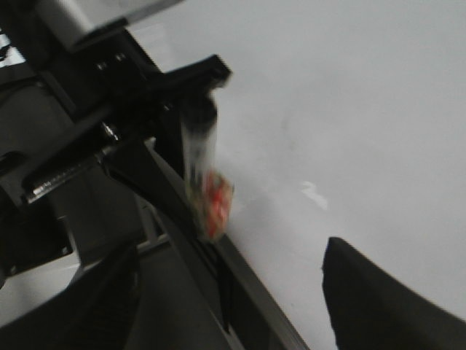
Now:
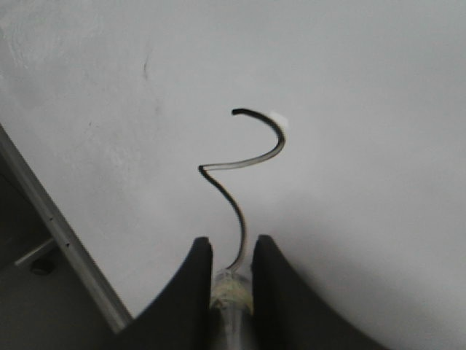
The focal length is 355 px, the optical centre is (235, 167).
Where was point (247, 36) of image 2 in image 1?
[355, 120]
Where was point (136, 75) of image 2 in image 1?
[282, 134]
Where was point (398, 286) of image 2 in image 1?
[429, 245]
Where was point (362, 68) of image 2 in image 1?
[417, 140]
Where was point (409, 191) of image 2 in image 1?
[437, 198]
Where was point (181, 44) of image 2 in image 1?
[314, 120]
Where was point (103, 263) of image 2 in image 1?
[242, 241]
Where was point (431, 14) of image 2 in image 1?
[451, 119]
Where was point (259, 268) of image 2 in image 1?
on the gripper
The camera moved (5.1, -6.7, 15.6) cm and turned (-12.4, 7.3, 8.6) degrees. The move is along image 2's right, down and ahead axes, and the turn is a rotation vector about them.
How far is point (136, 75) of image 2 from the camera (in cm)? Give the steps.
Same point in image 1: (282, 134)
Lens distortion: small
Corrected for the turn = (282, 134) rotated by (12.4, -7.3, -8.6) degrees = (226, 51)
Shift in x = 226 - 136 = 90 px
Pixels from centre = 226 - 235 = -9 px
Depth = (focal length × move right - pixels from centre × move ahead) / shift = (355 × 5.1 - (-9) × 15.6) / 90 = (1810.5 - (-140.4)) / 90 = 1950.9 / 90 = 21.7 cm
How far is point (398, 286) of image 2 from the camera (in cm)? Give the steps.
Same point in image 1: (429, 245)
Lens distortion: small
Corrected for the turn = (429, 245) rotated by (12.4, -7.3, -8.6) degrees = (375, 141)
Shift in y = 141 - 286 = -145 px
Pixels from centre = 141 - 167 = -26 px
Depth = (focal length × move down - pixels from centre × move ahead) / shift = (355 × (-6.7) - (-26) × 15.6) / (-145) = (-2378.5 - (-405.6)) / (-145) = -1972.9 / (-145) = 13.6 cm
